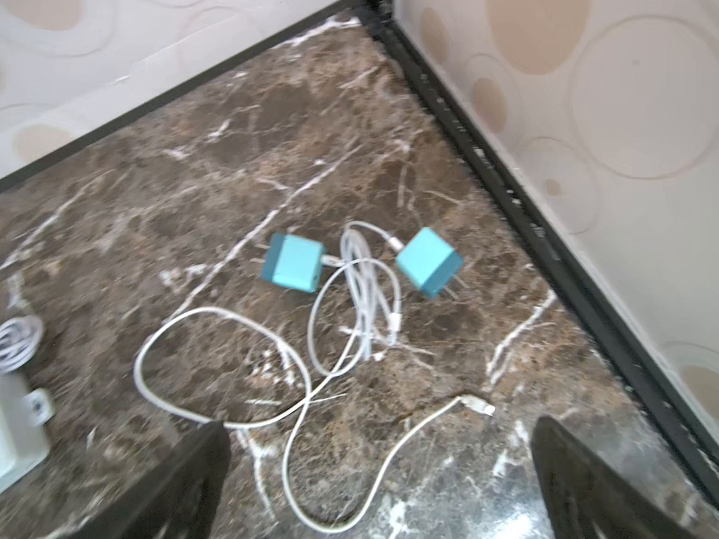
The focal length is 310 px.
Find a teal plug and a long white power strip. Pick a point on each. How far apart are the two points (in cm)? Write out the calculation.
Teal plug: pixel (428, 260), depth ≈ 26.3 cm
Long white power strip: pixel (15, 410), depth ≈ 25.1 cm
Difference across the image ≈ 35.5 cm
Depth difference = 26.3 − 25.1 = 1.2 cm
Total distance = √(difference across the image² + depth difference²) = √(35.5² + 1.2²) = 35.5 cm
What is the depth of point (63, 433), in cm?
26.3
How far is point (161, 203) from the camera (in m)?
0.315
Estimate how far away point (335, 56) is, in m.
0.351
